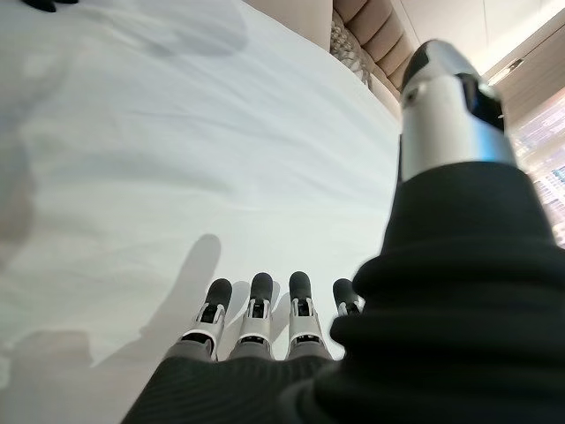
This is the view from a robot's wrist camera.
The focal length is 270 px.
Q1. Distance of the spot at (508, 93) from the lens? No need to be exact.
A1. Around 229 cm.

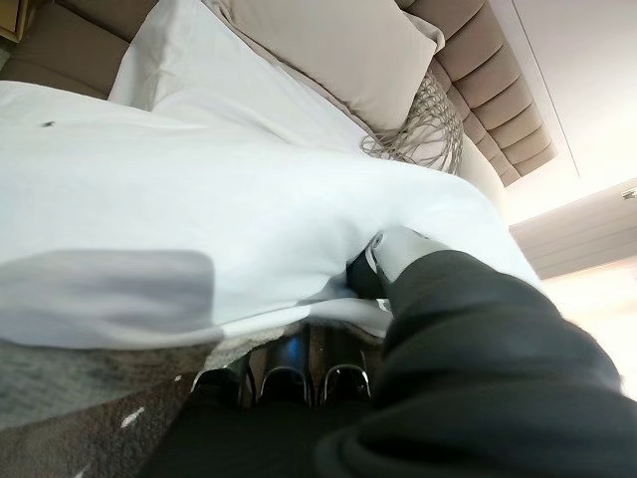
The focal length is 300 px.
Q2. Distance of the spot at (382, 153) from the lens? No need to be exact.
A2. Around 93 cm.

